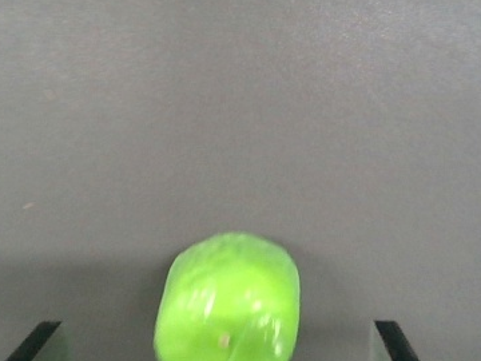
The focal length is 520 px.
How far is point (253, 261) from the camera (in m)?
0.219
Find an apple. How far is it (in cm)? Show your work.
Position in the image: (227, 317)
Edges: (159, 307), (298, 330)
Size in pixels = √((298 - 159)² + (330 - 307)²) = 141 px
Actual size ≈ 6.0 cm
Distance = focal length × actual size / size in pixels = 520 × 6.0 / 141 = 22.1 cm
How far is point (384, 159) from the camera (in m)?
0.280
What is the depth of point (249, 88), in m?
0.282
